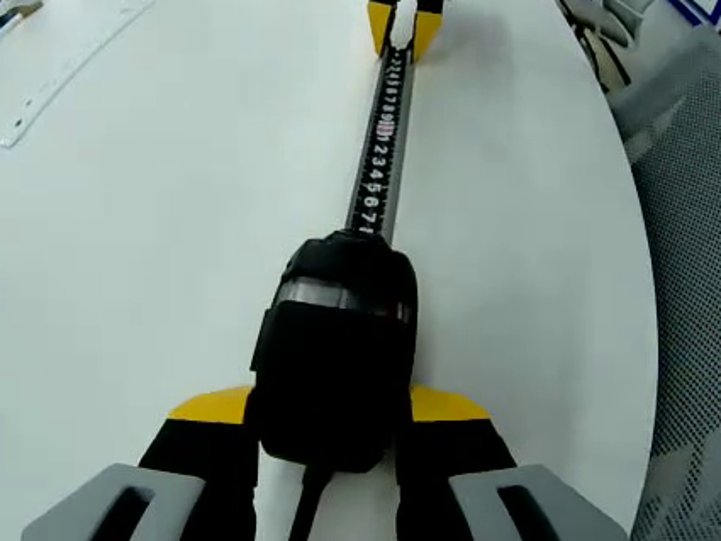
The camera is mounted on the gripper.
(1) Depth reading at the surface at 158,256? [inches] Format: JSON
Solution: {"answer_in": 7.6}
(2) What is the distance between the surface at 158,256 and the surface at 611,22, measured point to point? [inches] Format: JSON
Solution: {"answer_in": 86.3}
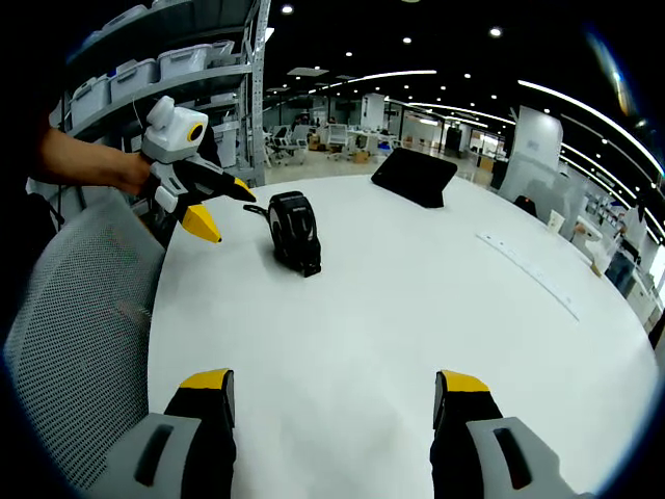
(3) Depth reading at the surface at 498,132? [inches] Format: JSON
Solution: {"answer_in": 149.1}
(4) What is the distance between the surface at 328,105 and the surface at 361,154, measured point to point? [inches] Format: JSON
Solution: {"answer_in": 89.5}
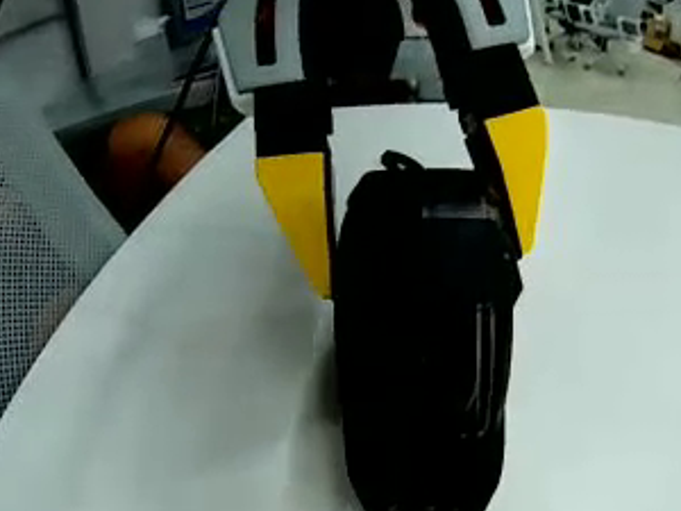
(5) Depth reading at the surface at 89,210? [inches] Format: JSON
Solution: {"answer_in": 12.5}
(6) What is the distance between the surface at 89,210 and the surface at 309,507, measured point to point? [inches] Format: JSON
Solution: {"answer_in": 10.7}
